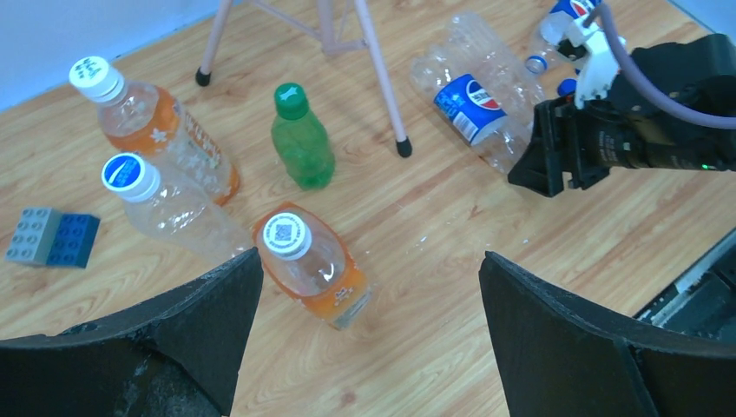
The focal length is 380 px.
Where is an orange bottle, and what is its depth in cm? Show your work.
Pixel: (312, 274)
Edges: (284, 291), (339, 237)
Size in pixels = √((339 − 284)² + (291 − 237)²) = 77 px
Actual size ≈ 6.1 cm
Distance from the camera = focal length × actual size / size in pixels = 380 × 6.1 / 77 = 30.1 cm
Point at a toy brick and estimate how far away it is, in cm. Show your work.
Pixel: (52, 236)
Edges: (48, 265), (57, 210)
Size in pixels = √((57 − 48)² + (265 − 210)²) = 56 px
Actual size ≈ 6.4 cm
Distance from the camera = focal length × actual size / size in pixels = 380 × 6.4 / 56 = 43.4 cm
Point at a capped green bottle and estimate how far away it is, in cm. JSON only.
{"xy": [302, 143], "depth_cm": 38.9}
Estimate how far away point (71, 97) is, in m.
0.542
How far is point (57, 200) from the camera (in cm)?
48.1
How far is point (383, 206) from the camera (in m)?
0.477
